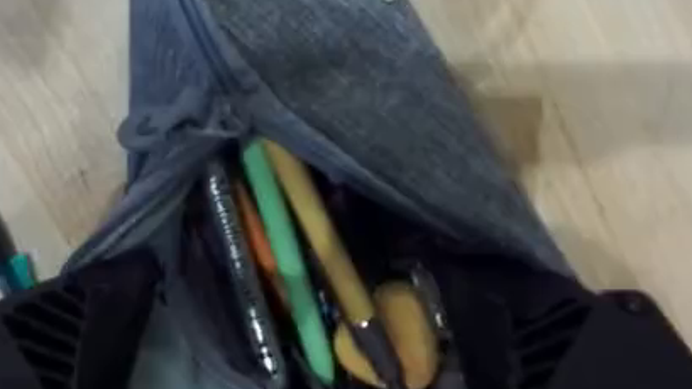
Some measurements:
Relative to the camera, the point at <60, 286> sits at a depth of 17 cm.
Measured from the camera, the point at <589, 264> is 26 cm away.
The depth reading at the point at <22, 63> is 25 cm.
